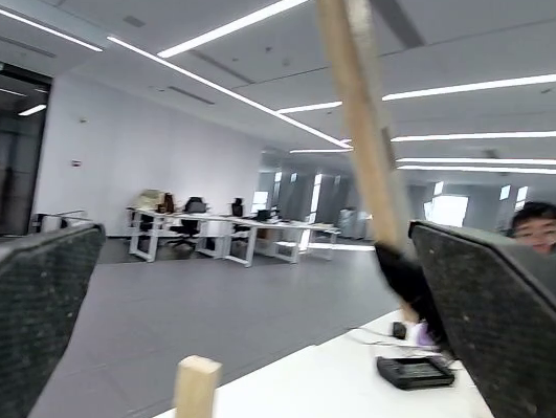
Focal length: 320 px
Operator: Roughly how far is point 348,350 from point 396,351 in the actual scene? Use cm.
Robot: 13.9cm.
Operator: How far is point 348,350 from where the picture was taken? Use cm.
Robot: 84.4cm.
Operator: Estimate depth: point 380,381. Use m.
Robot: 0.705m.
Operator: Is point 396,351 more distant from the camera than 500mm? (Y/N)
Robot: Y.
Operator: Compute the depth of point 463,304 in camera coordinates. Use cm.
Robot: 7.0cm.
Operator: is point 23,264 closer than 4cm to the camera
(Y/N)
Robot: N.
